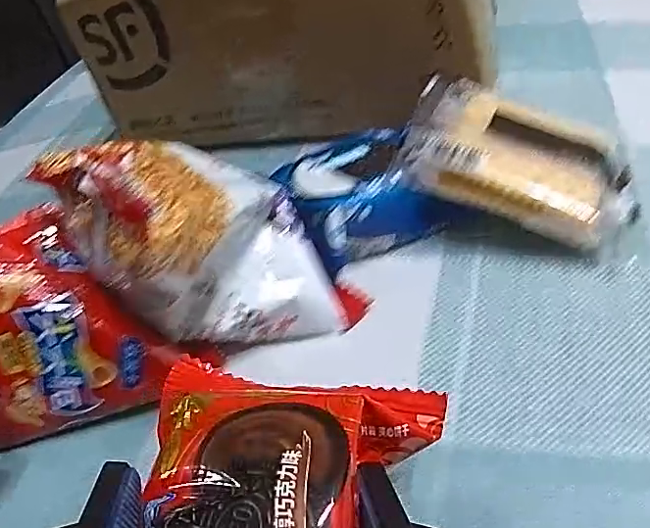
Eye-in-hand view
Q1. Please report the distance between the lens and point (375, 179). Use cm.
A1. 19.6 centimeters

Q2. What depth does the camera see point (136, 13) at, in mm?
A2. 261 millimeters

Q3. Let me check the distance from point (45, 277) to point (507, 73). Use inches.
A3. 9.5 inches

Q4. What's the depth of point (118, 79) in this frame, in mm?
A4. 293 millimeters

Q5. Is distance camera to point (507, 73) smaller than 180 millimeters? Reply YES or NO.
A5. NO

